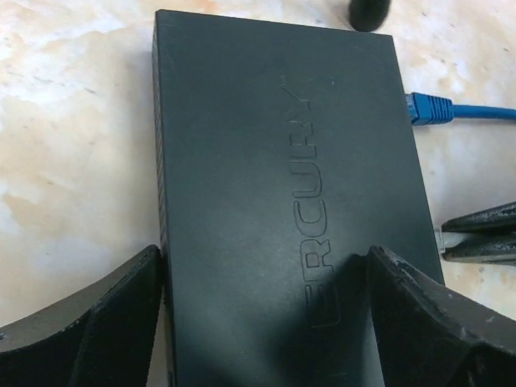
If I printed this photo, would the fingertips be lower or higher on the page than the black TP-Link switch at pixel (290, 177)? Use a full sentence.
In the photo, the fingertips appear lower than the black TP-Link switch at pixel (290, 177).
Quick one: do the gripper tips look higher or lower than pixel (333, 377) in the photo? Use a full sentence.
In the photo, the gripper tips appear higher than pixel (333, 377).
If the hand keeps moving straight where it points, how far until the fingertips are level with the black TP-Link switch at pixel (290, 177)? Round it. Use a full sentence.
The axial distance from the jaws to the black TP-Link switch at pixel (290, 177) is 2 centimetres.
